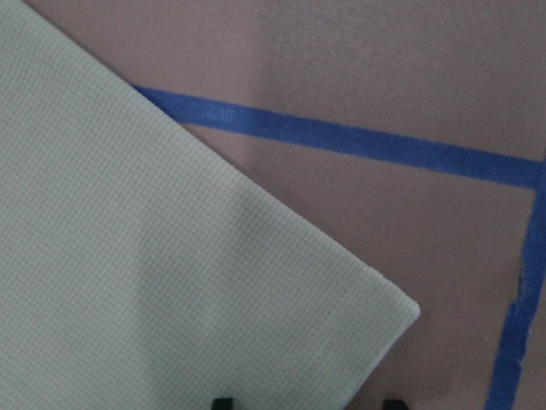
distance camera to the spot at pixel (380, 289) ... 143 millimetres
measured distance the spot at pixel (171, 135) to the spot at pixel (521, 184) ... 128 millimetres
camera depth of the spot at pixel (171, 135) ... 145 millimetres
